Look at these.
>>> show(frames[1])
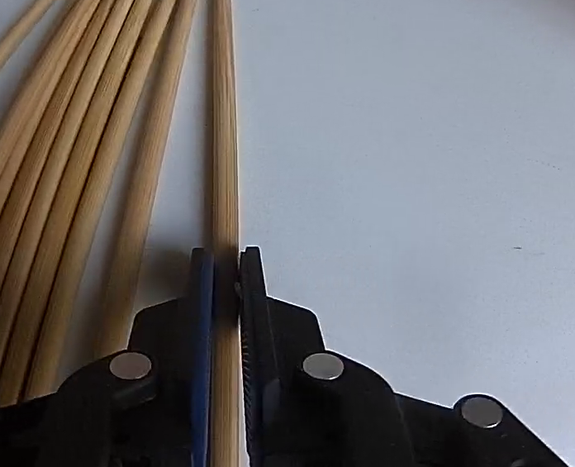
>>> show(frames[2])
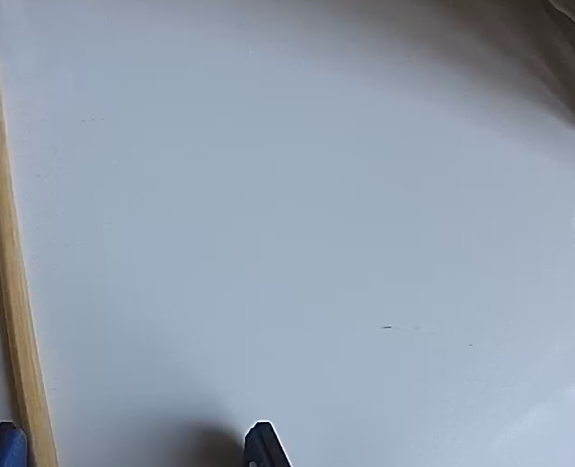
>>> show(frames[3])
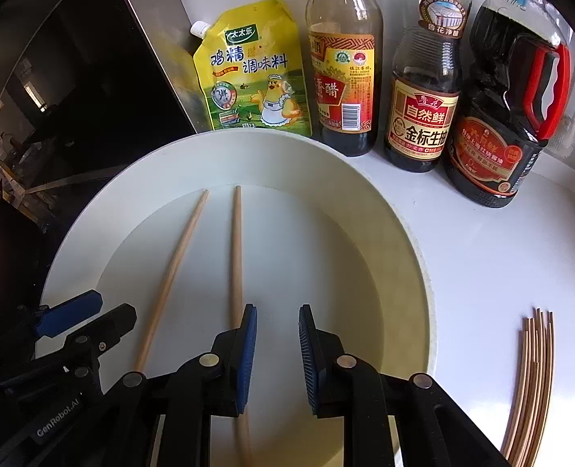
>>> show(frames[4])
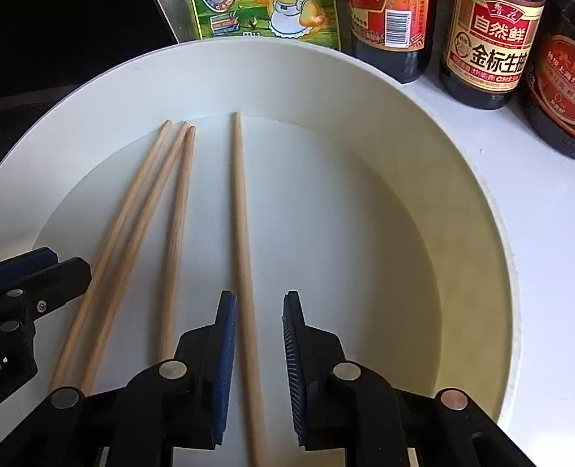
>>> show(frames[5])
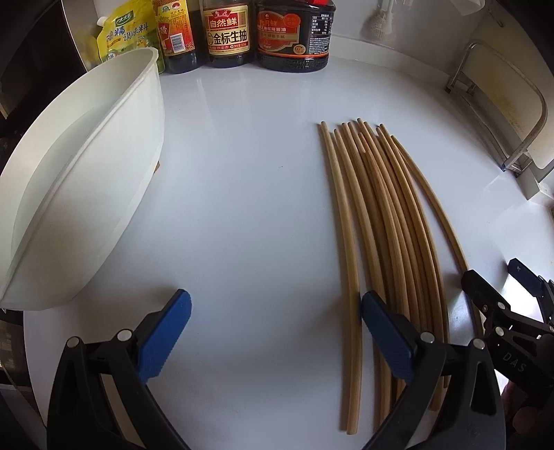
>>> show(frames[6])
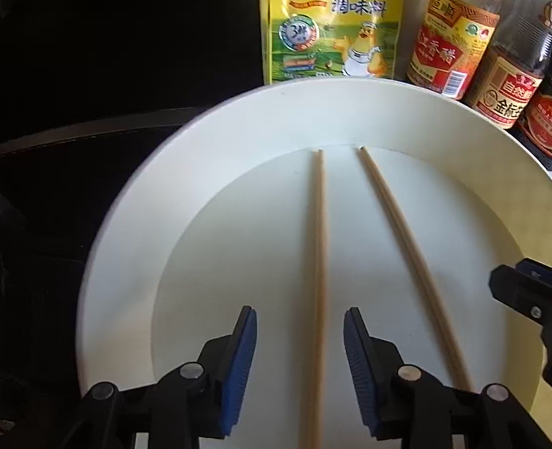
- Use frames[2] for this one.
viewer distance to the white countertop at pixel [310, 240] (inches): 6.4
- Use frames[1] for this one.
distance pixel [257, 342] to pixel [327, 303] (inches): 1.7
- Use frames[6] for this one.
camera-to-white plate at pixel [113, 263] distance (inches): 5.2
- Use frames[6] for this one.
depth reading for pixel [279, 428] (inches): 5.1
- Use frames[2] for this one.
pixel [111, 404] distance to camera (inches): 4.8
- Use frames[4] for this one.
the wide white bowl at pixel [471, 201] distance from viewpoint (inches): 4.6
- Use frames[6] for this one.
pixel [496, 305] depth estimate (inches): 6.1
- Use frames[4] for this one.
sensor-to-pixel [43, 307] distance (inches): 4.6
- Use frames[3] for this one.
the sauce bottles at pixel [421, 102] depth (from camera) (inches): 6.5
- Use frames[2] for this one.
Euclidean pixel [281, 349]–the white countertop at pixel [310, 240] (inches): 1.4
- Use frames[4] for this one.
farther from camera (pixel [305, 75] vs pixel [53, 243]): pixel [53, 243]
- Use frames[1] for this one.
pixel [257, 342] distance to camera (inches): 3.6
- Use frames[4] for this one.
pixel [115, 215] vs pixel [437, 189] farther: pixel [115, 215]
